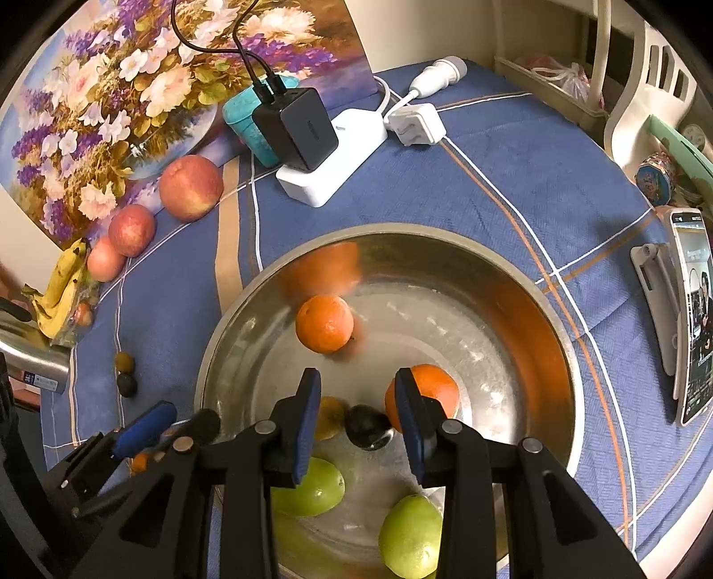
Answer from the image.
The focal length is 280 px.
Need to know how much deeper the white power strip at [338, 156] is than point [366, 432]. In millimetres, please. approx. 78 millimeters
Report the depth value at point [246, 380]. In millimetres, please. approx. 177 millimeters
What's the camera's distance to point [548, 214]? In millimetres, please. approx. 169 millimeters
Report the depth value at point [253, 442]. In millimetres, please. approx. 69 millimeters
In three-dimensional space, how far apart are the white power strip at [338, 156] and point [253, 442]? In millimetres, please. approx. 220 millimeters
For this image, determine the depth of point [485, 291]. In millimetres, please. approx. 148 millimeters
